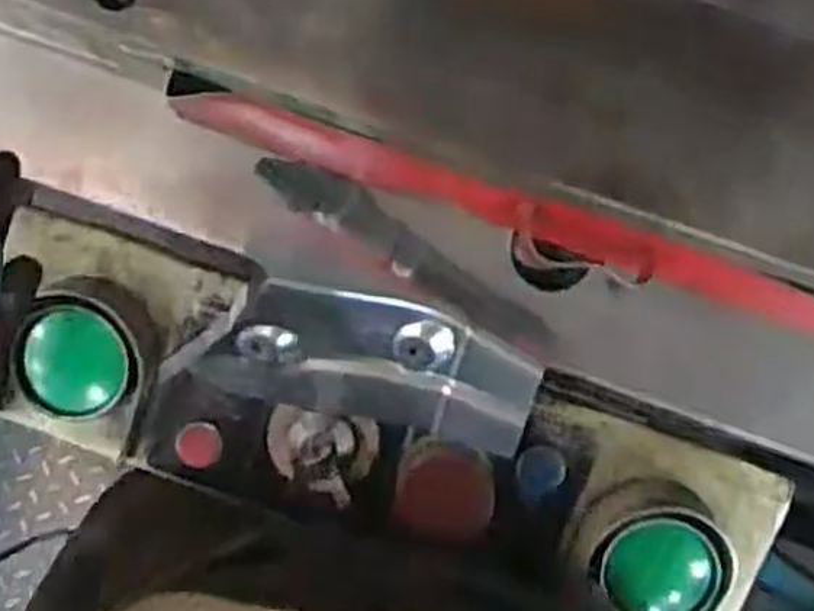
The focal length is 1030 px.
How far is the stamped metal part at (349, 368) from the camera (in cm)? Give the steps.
Edge pixels: (165, 363), (521, 436)
Physical size ≈ 21.2 cm
Size in pixels = sqrt((521 - 165)^2 + (436 - 363)^2) = 363 px
Depth = focal length * physical size / size in pixels = 1030 * 21.2 / 363 = 60.2 cm
